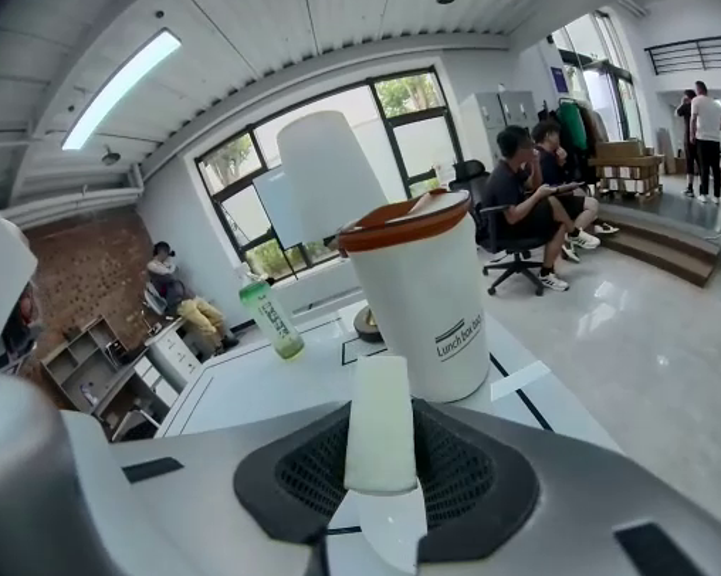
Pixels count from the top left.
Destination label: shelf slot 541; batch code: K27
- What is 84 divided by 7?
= It's 12.
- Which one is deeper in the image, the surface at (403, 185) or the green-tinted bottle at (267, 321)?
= surface at (403, 185)
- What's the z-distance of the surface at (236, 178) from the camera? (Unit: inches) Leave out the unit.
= 104.1
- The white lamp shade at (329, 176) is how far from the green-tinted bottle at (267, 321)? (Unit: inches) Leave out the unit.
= 11.6
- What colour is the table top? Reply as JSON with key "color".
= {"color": "white"}
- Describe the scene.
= A gripper is held over a white table with a few items on it, in a bright room with large windows. Several people are sitting or standing around the room. There is a brick wall on the left and a raised area with steps on the right.
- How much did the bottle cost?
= I can't tell the bottle's price from the photo.
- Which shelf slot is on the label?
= The label says shelf slot 541.
